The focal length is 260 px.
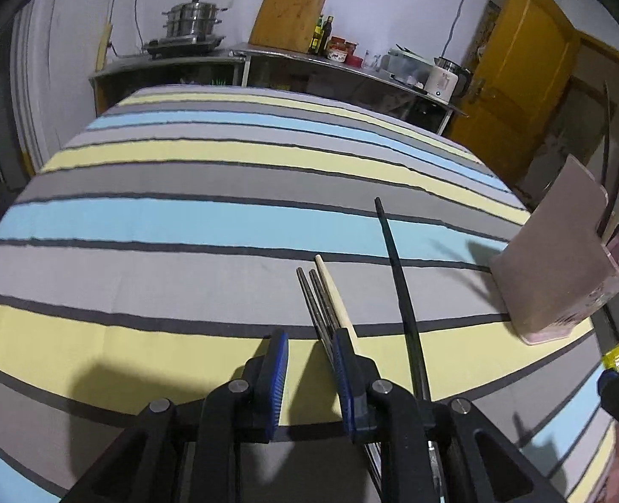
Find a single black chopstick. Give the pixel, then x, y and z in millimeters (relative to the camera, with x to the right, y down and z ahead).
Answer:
(397, 278), at (60, 18, 171)

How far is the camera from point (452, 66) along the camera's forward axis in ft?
2.91

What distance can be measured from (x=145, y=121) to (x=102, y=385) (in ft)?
1.04

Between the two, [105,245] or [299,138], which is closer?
[105,245]

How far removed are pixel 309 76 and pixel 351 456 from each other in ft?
5.04

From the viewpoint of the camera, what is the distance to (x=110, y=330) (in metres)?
0.10

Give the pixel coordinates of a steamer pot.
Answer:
(195, 16)

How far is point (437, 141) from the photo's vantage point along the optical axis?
18.61 inches

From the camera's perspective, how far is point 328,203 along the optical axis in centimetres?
21.0

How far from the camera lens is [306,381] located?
0.373 ft

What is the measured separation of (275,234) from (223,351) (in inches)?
3.37

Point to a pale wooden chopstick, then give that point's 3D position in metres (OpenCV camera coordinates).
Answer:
[332,291], at (0.013, 0.023, 0.148)

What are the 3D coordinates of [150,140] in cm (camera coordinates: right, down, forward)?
(-17.3, -12.4, 22.9)

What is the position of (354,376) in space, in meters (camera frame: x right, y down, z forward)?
(0.016, 0.043, 0.082)

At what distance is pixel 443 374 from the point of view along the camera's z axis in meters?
0.13

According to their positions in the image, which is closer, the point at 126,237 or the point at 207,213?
the point at 126,237

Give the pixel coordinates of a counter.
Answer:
(315, 63)

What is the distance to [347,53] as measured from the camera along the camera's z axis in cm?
111.7

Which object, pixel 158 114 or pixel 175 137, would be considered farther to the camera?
pixel 158 114

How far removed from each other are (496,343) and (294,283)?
0.520ft

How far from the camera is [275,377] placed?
0.275 feet

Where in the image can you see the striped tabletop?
(187, 226)
